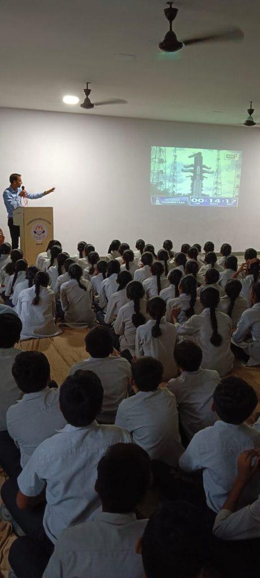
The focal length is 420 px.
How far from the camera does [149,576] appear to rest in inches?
33.0

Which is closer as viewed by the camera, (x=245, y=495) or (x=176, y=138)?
(x=245, y=495)

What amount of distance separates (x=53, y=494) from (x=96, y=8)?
12.7 feet

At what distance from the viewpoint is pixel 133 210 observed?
923 cm

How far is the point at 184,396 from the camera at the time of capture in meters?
2.06

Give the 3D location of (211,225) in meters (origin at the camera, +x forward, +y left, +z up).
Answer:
(10.06, -1.94, 1.51)

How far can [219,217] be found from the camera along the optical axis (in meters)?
10.1

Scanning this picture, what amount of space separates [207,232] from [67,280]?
21.0 ft

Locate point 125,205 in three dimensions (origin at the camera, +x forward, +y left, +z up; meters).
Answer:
(9.14, 0.10, 1.80)

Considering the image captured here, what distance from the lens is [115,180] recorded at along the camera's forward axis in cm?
895

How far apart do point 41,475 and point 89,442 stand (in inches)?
7.3

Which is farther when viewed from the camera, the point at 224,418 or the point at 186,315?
the point at 186,315

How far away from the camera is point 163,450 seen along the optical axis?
1.84 meters

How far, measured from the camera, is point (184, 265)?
4723 mm

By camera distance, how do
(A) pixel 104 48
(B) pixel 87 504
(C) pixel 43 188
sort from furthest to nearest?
(C) pixel 43 188
(A) pixel 104 48
(B) pixel 87 504

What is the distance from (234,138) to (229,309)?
24.4 ft

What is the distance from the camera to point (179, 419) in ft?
7.19

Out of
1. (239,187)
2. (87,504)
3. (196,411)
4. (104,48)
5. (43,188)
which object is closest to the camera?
(87,504)

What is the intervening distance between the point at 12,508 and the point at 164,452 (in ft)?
2.15

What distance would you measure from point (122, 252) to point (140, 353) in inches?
115

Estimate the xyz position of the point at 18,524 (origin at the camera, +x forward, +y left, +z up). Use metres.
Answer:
(1.63, 0.43, -0.91)

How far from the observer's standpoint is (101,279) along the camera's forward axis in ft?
15.0

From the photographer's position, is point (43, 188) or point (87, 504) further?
point (43, 188)
